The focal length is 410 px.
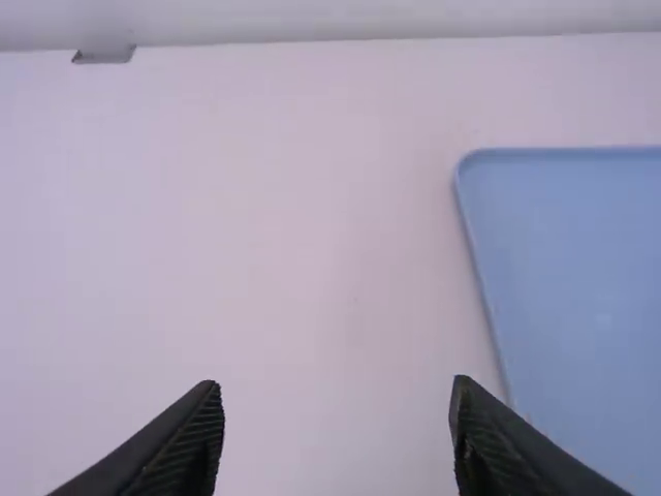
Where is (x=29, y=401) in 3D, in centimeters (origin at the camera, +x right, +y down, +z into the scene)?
(-17.6, 8.7, 23.4)

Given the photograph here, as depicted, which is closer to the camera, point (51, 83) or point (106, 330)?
point (106, 330)

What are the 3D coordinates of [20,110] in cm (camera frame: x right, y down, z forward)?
(-30.7, -14.1, 39.5)

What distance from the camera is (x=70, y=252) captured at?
0.295m

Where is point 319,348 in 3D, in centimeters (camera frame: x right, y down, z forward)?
(-0.8, 5.9, 25.0)

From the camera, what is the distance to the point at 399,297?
270 mm

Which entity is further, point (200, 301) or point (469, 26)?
point (469, 26)

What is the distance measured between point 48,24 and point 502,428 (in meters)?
0.603

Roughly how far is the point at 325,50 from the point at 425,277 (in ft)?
1.006

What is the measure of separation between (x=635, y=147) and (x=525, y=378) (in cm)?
24.1

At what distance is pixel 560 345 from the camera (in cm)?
24.4

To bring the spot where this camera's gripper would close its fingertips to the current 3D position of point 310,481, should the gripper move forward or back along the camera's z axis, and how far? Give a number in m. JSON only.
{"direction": "forward", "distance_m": 0.114}

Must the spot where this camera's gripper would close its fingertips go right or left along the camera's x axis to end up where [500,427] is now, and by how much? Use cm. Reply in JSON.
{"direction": "right", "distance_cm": 2.8}

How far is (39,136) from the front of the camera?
0.371m

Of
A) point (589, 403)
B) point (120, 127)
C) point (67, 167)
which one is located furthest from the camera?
point (120, 127)

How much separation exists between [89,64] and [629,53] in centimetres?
59.2

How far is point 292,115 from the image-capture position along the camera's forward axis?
0.384m

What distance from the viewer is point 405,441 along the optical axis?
0.219 metres

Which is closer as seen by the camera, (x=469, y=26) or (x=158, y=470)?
(x=158, y=470)

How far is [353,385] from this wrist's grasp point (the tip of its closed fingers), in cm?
14.9

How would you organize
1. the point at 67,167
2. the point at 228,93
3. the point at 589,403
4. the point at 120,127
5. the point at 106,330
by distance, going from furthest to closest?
the point at 228,93, the point at 120,127, the point at 67,167, the point at 106,330, the point at 589,403

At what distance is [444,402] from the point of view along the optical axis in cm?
23.1

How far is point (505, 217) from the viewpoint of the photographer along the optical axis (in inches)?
11.90

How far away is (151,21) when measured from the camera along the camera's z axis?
0.459m

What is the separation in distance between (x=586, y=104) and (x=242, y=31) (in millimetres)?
378

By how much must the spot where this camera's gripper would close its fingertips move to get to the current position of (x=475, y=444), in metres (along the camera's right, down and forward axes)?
(0.027, 0.002, -0.018)

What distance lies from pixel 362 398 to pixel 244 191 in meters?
0.185
